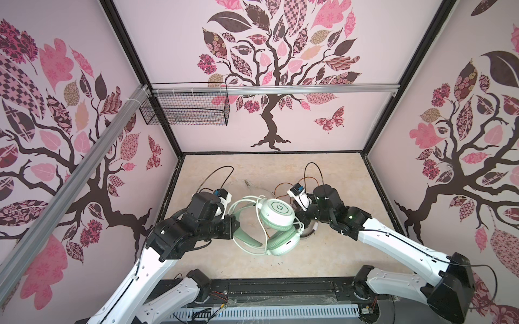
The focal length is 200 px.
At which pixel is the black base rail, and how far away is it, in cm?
(294, 292), 76.8 cm
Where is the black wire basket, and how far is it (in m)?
(206, 109), 0.807 m
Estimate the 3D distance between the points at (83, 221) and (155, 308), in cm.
35.8
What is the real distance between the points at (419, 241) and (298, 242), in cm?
68.6
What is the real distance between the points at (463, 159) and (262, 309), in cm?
88.2
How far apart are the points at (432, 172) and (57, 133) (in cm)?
127.2
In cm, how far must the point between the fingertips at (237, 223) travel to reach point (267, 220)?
18.1
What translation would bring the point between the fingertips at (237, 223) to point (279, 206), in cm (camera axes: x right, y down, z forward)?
13.5, -7.9, -10.7
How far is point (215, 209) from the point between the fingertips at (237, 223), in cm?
19.6
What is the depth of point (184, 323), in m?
0.698
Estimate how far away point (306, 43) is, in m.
0.805
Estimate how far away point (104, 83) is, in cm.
68.9
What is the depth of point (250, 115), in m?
1.085
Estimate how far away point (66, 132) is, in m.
0.556
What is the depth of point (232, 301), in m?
0.733
